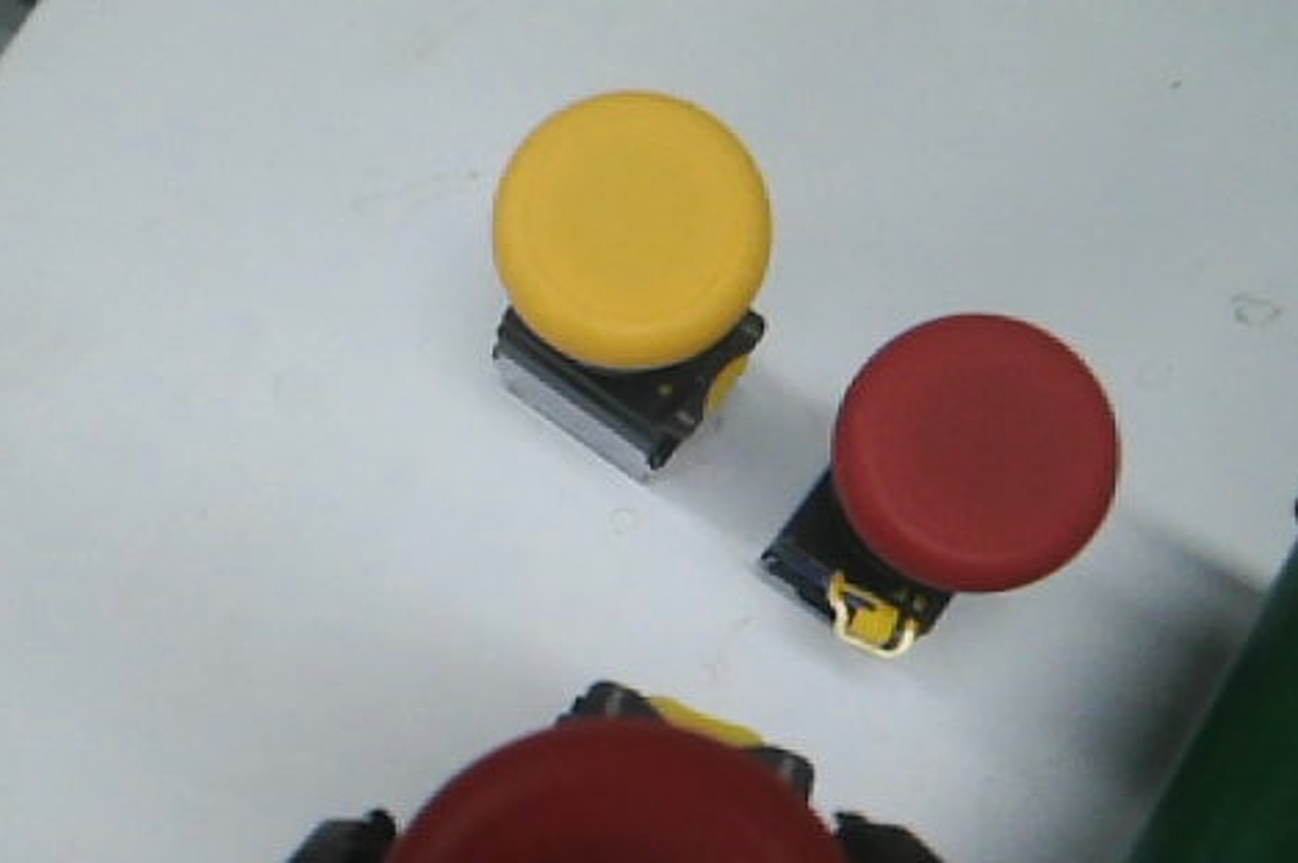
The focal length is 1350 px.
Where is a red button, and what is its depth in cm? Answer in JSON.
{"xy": [978, 449], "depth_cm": 18.2}
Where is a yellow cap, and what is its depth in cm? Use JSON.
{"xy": [635, 219], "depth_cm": 18.5}
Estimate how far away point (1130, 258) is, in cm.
26.5
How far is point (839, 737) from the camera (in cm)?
25.2
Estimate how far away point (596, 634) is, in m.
0.254
